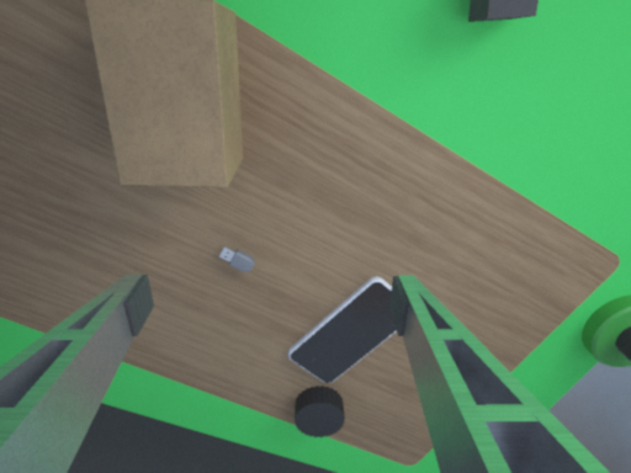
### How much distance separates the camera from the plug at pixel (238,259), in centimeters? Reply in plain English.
From the viewpoint of this photo, the plug at pixel (238,259) is 38.8 centimeters away.

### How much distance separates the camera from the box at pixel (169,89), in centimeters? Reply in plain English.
From the viewpoint of this photo, the box at pixel (169,89) is 24.9 centimeters away.

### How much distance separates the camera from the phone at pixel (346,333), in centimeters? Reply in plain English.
From the viewpoint of this photo, the phone at pixel (346,333) is 43.5 centimeters away.

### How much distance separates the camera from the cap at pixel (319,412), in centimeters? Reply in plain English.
From the viewpoint of this photo, the cap at pixel (319,412) is 46.3 centimeters away.

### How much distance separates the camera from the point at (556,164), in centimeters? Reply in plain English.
From the viewpoint of this photo, the point at (556,164) is 36.7 centimeters away.

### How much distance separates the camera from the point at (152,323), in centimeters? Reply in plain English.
From the viewpoint of this photo, the point at (152,323) is 43.1 centimeters away.

